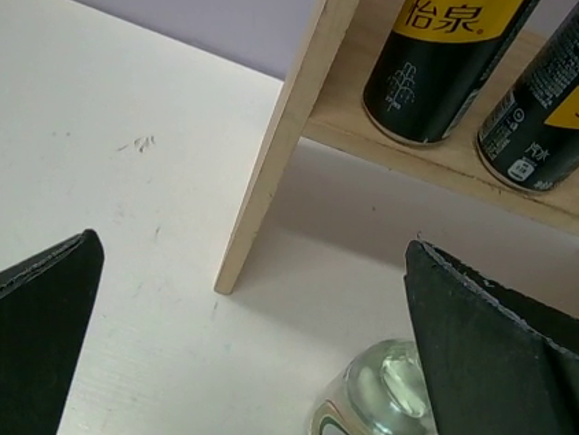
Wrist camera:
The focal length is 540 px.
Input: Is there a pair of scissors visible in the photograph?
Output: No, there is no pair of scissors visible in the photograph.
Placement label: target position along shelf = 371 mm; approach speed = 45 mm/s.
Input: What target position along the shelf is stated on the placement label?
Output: The stated target position along the shelf is 371 mm.
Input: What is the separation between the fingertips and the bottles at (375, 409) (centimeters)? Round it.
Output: 20 cm
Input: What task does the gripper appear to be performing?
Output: The gripper appears to be handling or approaching drink containers near a small wooden shelf, although the exact task is not certain.
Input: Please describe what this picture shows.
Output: The picture shows two dark gripper fingers above a white surface, with a clear, shiny container near the right finger and a light wooden shelf holding two black and yellow cans bearing Chinese characters.
